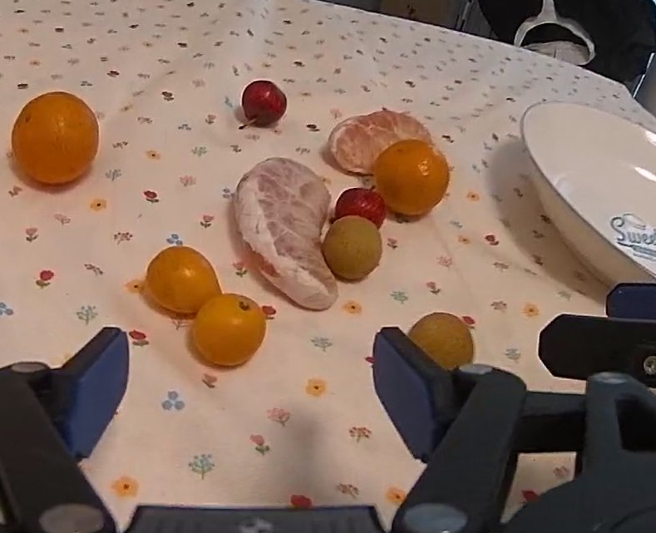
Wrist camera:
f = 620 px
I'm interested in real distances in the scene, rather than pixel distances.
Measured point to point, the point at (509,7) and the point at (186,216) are 112.8 cm apart.
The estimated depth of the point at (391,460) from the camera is 20.6 cm.
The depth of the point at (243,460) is 19.0 cm.
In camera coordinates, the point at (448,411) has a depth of 10.2 cm.
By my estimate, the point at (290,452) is 19.7 cm from the camera.
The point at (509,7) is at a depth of 117.2 cm.
